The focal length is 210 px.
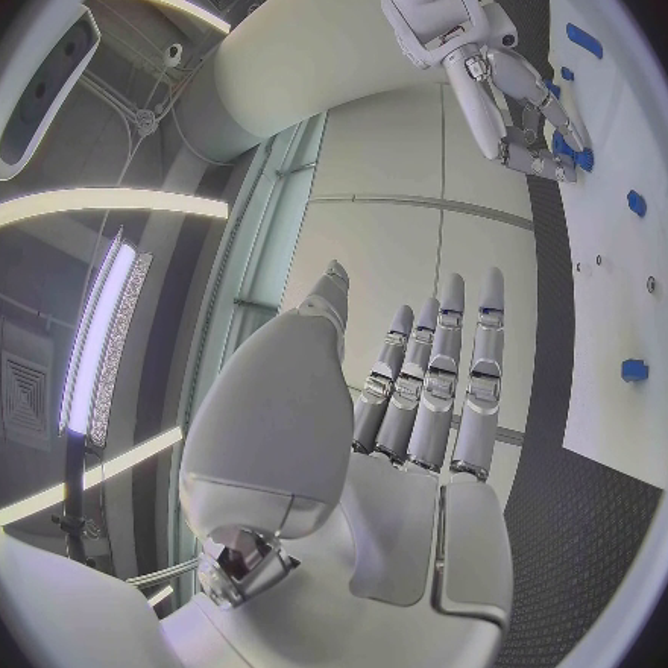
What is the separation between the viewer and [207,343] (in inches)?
70.91

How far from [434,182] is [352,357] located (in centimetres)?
85.8

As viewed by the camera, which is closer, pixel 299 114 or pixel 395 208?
pixel 395 208

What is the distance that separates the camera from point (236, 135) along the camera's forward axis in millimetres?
1441

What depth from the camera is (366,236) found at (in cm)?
105.9

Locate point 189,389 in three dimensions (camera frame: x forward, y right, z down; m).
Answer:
(1.688, -1.412, 0.433)

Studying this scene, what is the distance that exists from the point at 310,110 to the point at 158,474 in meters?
3.289

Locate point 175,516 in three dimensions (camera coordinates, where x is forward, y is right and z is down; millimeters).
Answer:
(1614, -1851, 1720)

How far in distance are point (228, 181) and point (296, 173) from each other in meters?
0.770

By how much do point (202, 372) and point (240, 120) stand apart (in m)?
1.907

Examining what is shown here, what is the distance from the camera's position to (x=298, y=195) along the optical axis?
1.793 metres

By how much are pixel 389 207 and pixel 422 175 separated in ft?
0.799

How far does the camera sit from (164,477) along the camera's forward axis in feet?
5.248

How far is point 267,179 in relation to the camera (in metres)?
1.933

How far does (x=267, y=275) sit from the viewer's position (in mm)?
1859

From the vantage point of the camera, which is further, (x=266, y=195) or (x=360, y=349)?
(x=266, y=195)

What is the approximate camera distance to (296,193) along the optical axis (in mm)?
1814

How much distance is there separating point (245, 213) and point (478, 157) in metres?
1.984

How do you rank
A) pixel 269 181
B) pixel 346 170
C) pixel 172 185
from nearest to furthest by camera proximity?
pixel 346 170 < pixel 172 185 < pixel 269 181

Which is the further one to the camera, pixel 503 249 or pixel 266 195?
pixel 266 195

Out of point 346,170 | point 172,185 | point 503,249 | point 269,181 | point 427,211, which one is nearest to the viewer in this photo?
point 503,249

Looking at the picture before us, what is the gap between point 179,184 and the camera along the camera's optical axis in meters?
1.501

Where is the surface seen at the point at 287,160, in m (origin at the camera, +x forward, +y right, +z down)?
(1.997, -0.521, -1.585)
